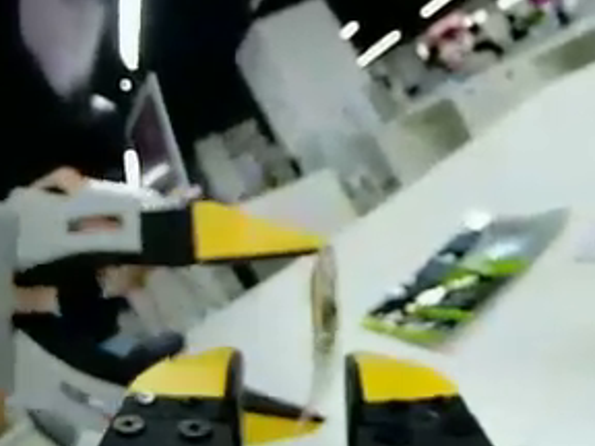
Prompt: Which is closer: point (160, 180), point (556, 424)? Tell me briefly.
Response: It's point (556, 424).

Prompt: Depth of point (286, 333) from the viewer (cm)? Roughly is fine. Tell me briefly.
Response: Approximately 43 centimetres.

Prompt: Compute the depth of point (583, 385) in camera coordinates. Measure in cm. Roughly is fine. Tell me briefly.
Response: Maybe 15 centimetres.

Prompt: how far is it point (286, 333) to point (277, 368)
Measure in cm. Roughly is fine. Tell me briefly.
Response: It comes to 8 centimetres.

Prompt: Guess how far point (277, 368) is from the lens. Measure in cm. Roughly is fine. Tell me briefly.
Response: Roughly 36 centimetres from the viewpoint.

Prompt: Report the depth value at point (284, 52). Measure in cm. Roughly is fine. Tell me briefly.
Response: 449 centimetres.

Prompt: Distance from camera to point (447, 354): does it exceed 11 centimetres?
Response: yes

